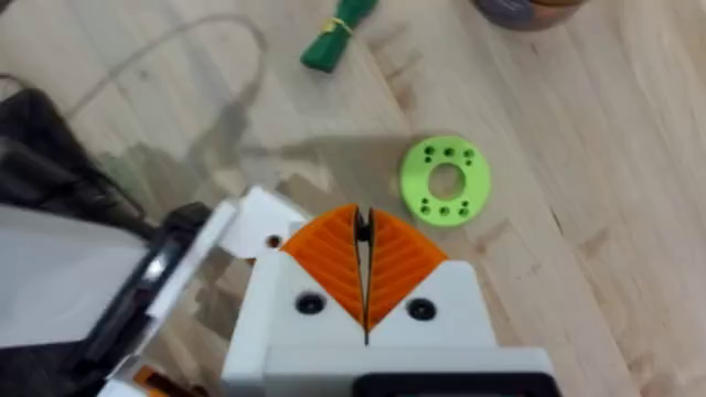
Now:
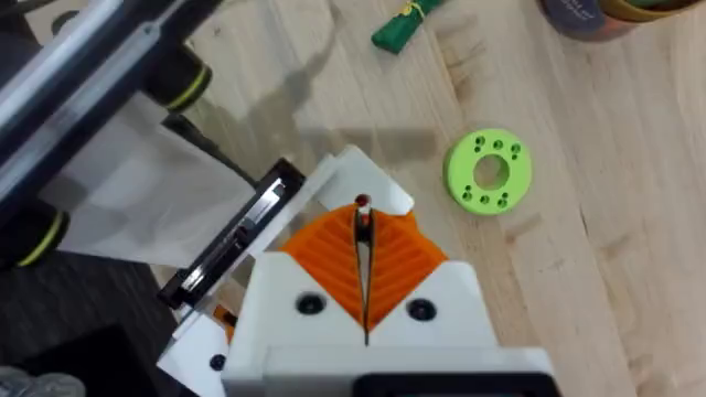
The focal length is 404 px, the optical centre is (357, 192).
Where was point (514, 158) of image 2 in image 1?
[469, 164]
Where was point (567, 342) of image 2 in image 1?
[558, 349]
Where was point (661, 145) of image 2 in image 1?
[627, 128]
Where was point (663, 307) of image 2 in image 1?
[657, 300]
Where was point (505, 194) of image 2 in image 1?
[466, 203]
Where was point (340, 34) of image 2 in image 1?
[269, 60]
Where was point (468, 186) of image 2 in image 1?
[424, 199]
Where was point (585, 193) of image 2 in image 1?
[552, 190]
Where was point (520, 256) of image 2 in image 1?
[492, 264]
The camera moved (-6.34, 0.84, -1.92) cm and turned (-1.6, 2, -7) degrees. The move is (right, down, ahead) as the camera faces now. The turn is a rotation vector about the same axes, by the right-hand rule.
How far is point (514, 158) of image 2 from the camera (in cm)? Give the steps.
In image 1: (469, 164)
Lens distortion: small
With the camera's turn undone = (469, 164) rotated by (1.6, -2, 7) degrees = (457, 166)
Disparity in x = 457 − 514 = -57 px
Pixels from centre = 457 − 357 = 100 px
Depth = (focal length × move right − pixels from centre × move ahead) / disparity = (404 × (-6.34) − 100 × (-1.92)) / (-57) = (-2561.36 − (-192)) / (-57) = -2369.36 / (-57) = 41.6 cm
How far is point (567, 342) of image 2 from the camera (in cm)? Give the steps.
In image 1: (558, 349)
Lens distortion: small
With the camera's turn undone = (558, 349) rotated by (1.6, -2, 7) degrees = (519, 356)
Disparity in x = 519 − 567 = -48 px
Pixels from centre = 519 − 357 = 162 px
Depth = (focal length × move right − pixels from centre × move ahead) / disparity = (404 × (-6.34) − 162 × (-1.92)) / (-48) = (-2561.36 − (-311.04)) / (-48) = -2250.32 / (-48) = 46.9 cm
